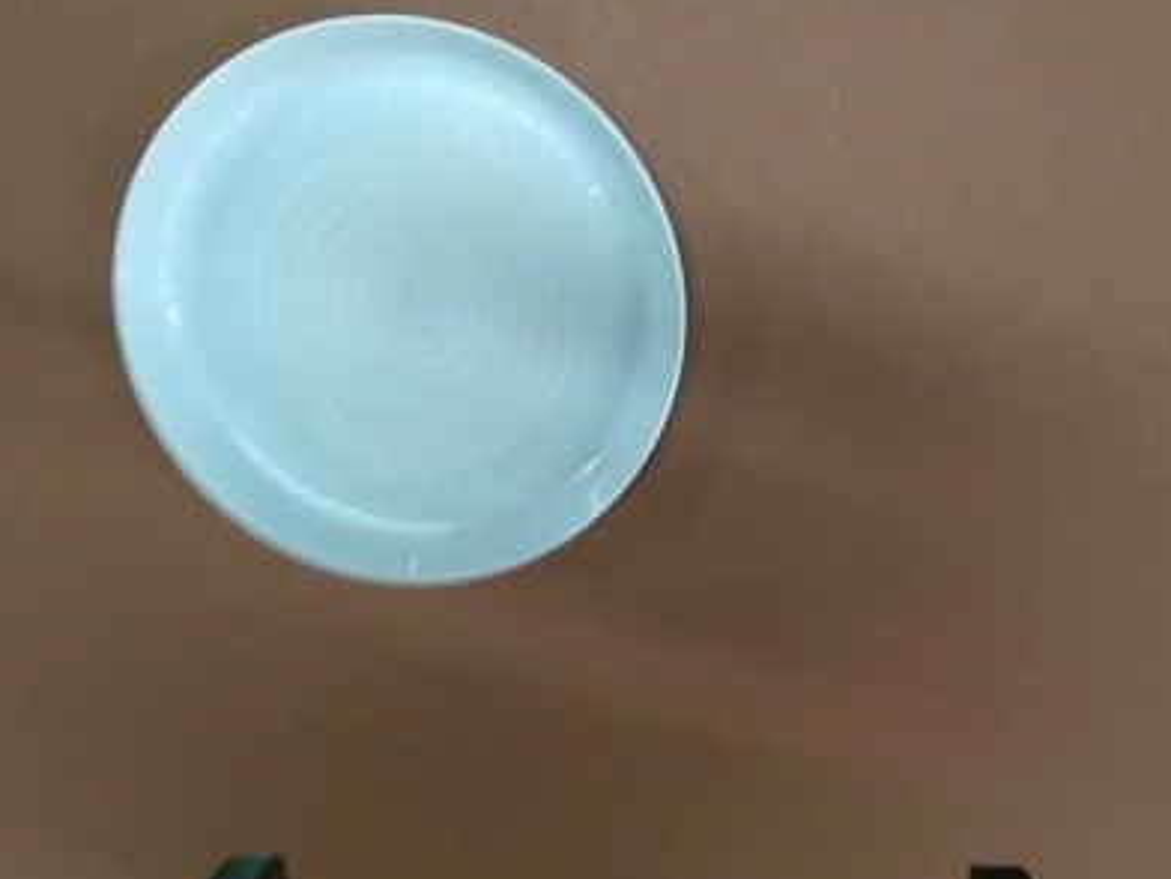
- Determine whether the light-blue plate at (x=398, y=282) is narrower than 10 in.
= Yes
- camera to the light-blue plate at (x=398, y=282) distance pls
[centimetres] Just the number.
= 38.9
